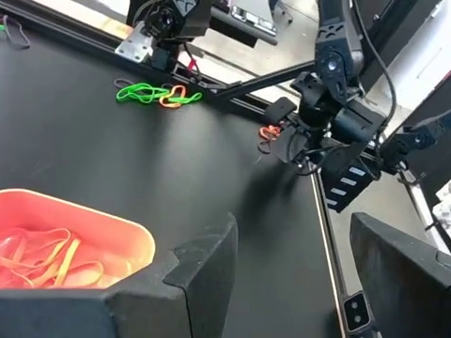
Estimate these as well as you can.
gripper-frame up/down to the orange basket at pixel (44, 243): 12 cm down
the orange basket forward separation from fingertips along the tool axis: 17 cm
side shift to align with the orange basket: 24 cm left
